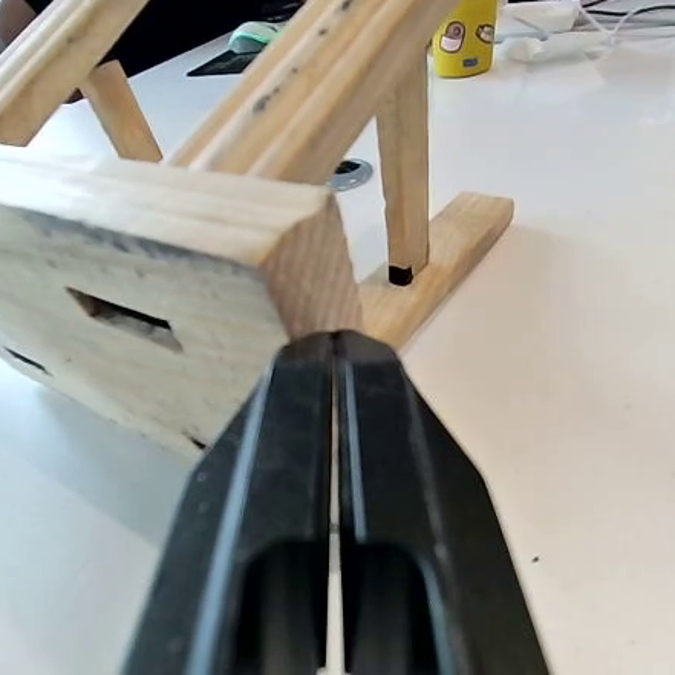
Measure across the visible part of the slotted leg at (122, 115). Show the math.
True size: about 2.0 cm
Edges: (103, 126), (138, 108)
Apparent size = sqrt((138 - 103)^2 + (126 - 108)^2) = 39 px
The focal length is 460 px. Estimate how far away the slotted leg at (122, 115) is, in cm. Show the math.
Distance from the camera = focal length * true size / apparent size = 460 * 2.0 / 39 = 23.6 cm
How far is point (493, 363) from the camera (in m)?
0.220
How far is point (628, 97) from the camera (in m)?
0.402
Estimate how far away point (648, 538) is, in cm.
15.9
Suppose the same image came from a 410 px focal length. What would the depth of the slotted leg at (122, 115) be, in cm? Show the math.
Distance from the camera = focal length * true size / apparent size = 410 * 2.0 / 39 = 21.0 cm
